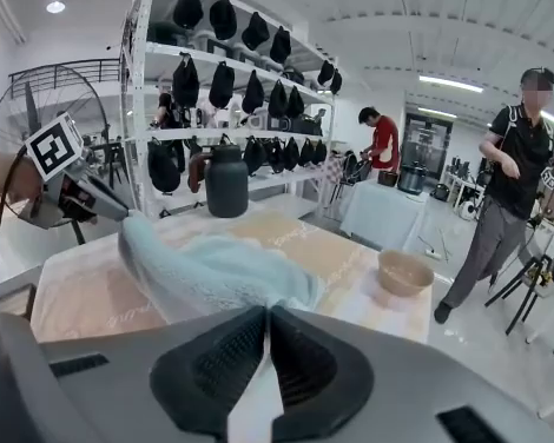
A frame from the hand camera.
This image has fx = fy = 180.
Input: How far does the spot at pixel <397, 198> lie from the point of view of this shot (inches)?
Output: 51.2 inches
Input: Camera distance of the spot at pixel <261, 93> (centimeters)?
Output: 94.2 centimeters
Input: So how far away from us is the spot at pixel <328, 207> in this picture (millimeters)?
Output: 2727 millimeters
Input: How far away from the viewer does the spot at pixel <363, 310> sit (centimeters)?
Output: 26.6 centimeters
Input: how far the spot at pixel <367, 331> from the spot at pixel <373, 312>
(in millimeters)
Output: 244 millimeters
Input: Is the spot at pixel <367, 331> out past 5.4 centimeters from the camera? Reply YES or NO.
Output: YES
